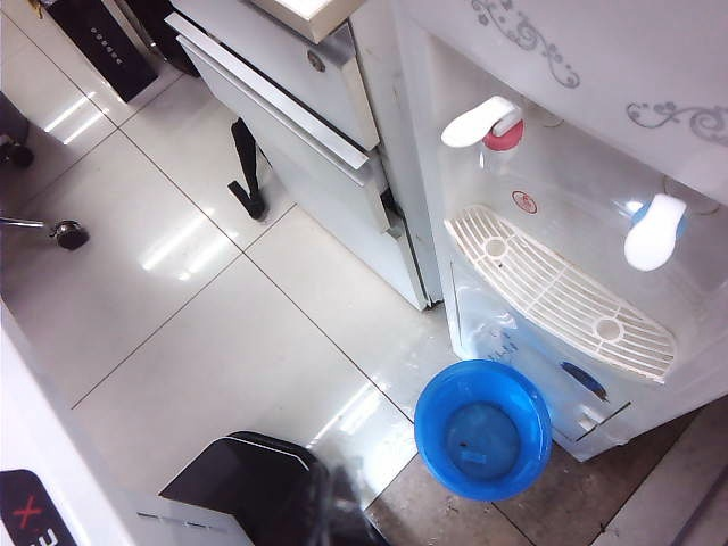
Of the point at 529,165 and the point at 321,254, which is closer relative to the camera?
the point at 529,165

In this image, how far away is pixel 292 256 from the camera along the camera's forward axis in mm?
1260

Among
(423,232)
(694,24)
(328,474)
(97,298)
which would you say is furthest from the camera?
(97,298)

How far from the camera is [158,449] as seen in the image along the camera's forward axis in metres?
1.12

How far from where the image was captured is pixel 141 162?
151.0cm

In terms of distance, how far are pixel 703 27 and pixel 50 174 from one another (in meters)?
1.77

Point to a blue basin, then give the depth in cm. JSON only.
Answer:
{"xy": [484, 430], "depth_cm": 91.1}

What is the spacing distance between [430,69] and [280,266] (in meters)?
0.96

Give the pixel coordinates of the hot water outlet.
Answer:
[503, 130]

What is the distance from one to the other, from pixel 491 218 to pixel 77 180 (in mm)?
1436

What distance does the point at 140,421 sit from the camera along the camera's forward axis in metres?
1.16

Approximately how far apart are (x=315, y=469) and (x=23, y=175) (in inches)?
51.34

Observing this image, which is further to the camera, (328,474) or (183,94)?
(183,94)

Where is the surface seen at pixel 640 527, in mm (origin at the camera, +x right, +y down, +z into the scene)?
(458, 433, 878)

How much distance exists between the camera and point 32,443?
0.30 m

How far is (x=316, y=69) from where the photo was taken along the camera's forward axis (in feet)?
1.72

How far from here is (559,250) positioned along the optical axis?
462 mm

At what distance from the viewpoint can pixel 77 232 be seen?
141.6cm

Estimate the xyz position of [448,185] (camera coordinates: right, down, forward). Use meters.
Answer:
(0.070, -0.076, 0.461)
